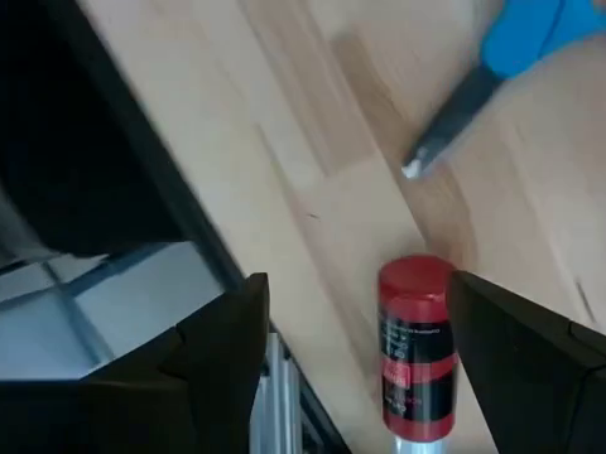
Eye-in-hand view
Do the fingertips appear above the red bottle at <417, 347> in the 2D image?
yes
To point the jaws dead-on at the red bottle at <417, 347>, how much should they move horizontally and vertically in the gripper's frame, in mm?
right 25 mm / down 48 mm
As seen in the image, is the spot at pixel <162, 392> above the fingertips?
no
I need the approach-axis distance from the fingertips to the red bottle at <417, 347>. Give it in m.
0.040 m
